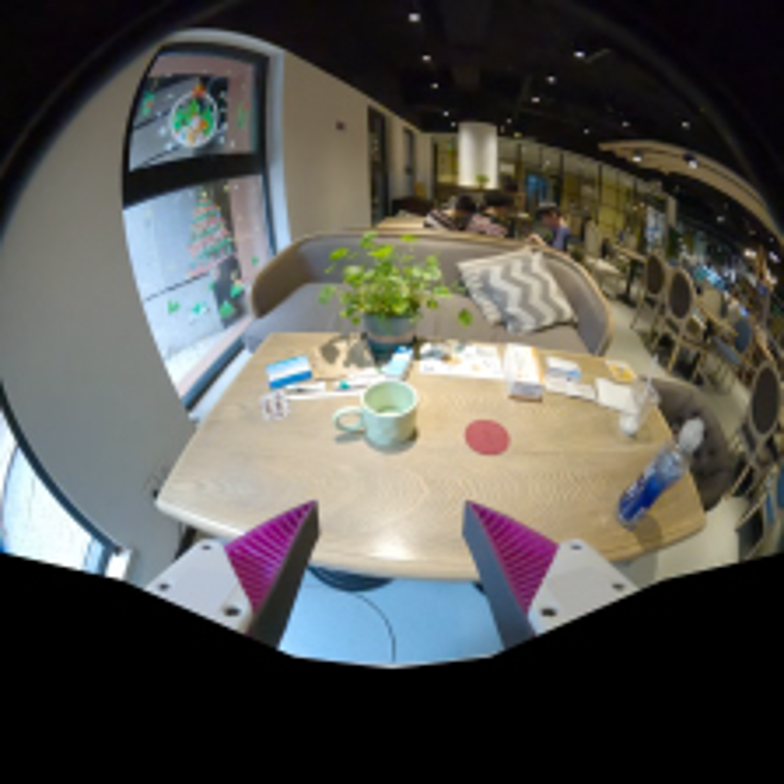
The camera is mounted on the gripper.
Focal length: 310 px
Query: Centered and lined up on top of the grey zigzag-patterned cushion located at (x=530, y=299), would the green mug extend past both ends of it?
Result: no
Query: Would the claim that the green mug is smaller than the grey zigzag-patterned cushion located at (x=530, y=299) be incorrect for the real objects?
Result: no
